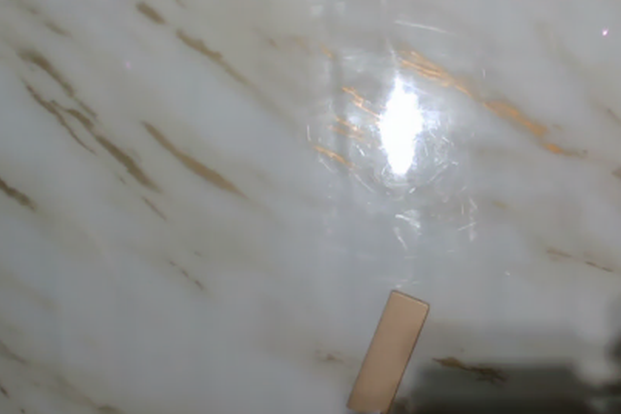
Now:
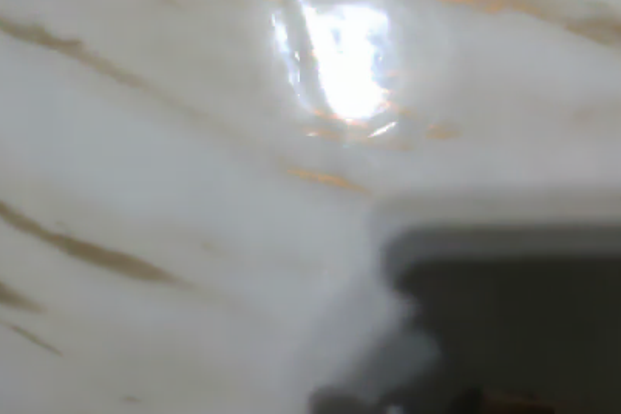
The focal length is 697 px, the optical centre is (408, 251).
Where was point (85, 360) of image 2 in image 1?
[178, 226]
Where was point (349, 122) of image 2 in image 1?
[354, 127]
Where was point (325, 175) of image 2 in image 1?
[335, 152]
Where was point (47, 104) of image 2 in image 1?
[195, 83]
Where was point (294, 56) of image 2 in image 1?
[332, 86]
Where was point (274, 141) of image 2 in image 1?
[311, 128]
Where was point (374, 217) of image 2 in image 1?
[357, 181]
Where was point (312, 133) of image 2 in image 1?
[333, 128]
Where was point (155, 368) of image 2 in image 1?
[216, 239]
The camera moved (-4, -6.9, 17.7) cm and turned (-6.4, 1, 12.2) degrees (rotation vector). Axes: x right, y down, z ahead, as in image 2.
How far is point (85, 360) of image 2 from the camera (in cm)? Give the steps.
In image 1: (178, 226)
Lens distortion: small
With the camera's turn undone = (178, 226) rotated by (6.4, -1, -12.2) degrees = (155, 199)
Shift in y = 199 - 360 = -161 px
Pixels from centre = 199 - 251 = -52 px
Depth = (focal length * move down - pixels from centre * move ahead) / shift = (697 * (-6.9) - (-52) * 17.7) / (-161) = (-4809.3 - (-920.4)) / (-161) = -3888.9 / (-161) = 24.2 cm
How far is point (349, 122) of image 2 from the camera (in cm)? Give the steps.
In image 1: (354, 127)
Lens distortion: small
With the camera's turn undone = (354, 127) rotated by (6.4, -1, -12.2) degrees = (306, 61)
Shift in y = 61 - 122 = -61 px
Pixels from centre = 61 - 251 = -190 px
Depth = (focal length * move down - pixels from centre * move ahead) / shift = (697 * (-6.9) - (-190) * 17.7) / (-61) = (-4809.3 - (-3363)) / (-61) = -1446.3 / (-61) = 23.7 cm
